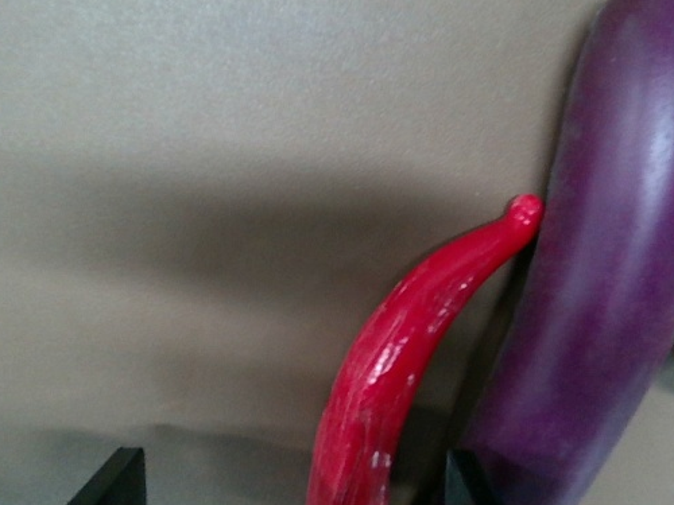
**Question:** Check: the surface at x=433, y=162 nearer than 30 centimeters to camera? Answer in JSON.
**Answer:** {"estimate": true}

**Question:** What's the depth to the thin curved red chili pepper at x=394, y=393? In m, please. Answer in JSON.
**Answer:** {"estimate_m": 0.151}

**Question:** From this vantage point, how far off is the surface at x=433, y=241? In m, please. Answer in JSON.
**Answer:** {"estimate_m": 0.159}

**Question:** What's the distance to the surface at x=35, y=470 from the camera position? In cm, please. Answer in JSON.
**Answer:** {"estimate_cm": 15.9}

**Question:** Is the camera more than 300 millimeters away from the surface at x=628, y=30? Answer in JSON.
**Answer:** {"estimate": false}

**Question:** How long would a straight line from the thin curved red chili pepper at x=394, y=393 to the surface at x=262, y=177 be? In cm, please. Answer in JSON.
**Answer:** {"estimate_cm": 7.3}

